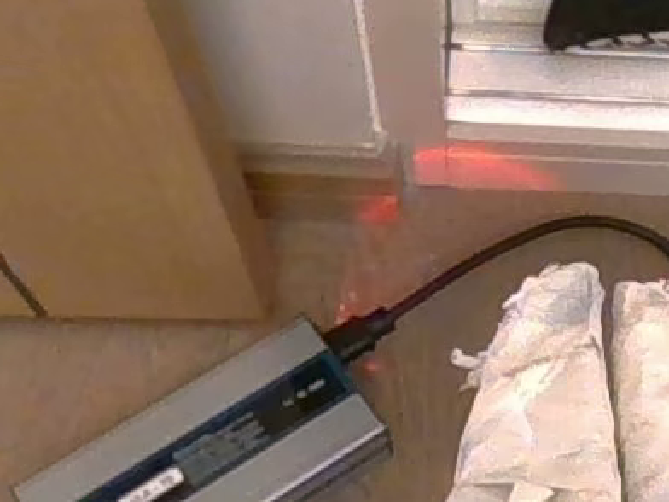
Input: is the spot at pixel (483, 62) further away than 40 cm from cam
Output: yep
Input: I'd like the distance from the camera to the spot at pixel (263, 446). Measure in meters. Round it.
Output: approximately 0.72 m
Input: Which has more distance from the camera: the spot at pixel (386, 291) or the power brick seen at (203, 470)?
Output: the spot at pixel (386, 291)
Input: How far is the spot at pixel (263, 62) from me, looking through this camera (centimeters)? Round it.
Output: approximately 75 cm
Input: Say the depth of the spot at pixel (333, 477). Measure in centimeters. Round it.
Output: approximately 73 cm
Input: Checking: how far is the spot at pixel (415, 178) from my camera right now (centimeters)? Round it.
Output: approximately 86 cm
